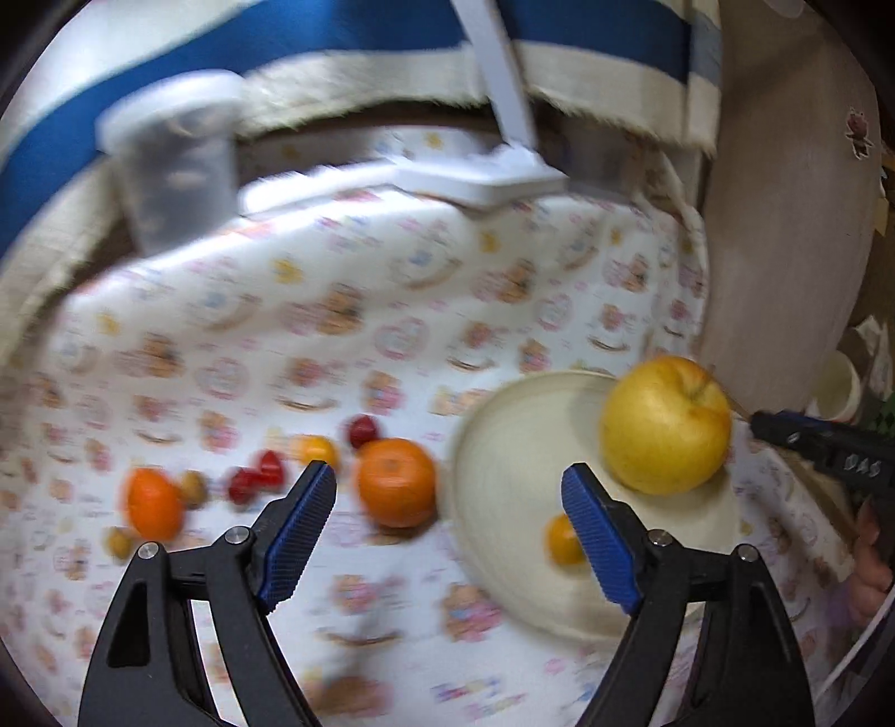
**Question:** A person stands in front of the camera, facing it. Which of their hands, right or left, is farther from the yellow apple?
Options: left | right
**Answer:** right

**Question:** Swinging the camera left or right would put the yellow apple farther from the centre of view. Which is it?
Options: left | right
**Answer:** left

